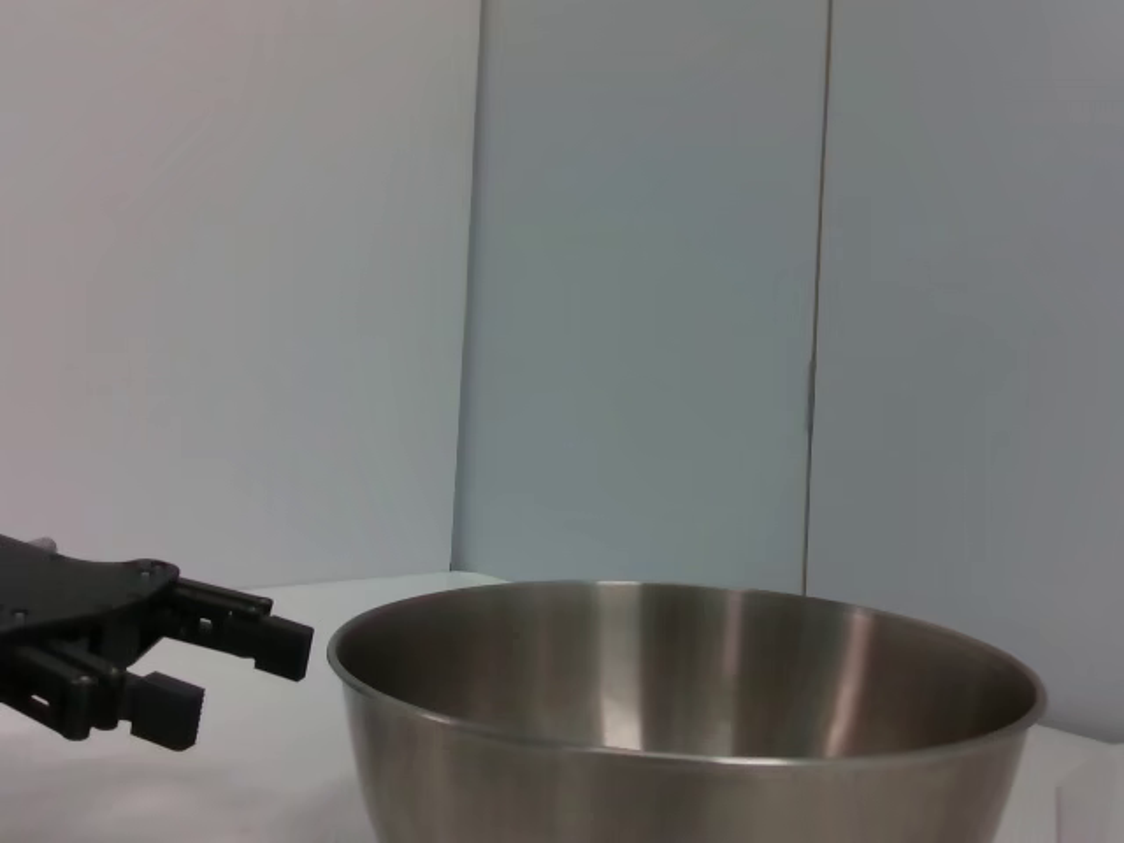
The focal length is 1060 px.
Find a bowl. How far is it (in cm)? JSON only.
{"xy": [685, 773], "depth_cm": 24.7}
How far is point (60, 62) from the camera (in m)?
0.77
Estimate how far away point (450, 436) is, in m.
1.02
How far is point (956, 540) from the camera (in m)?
0.64
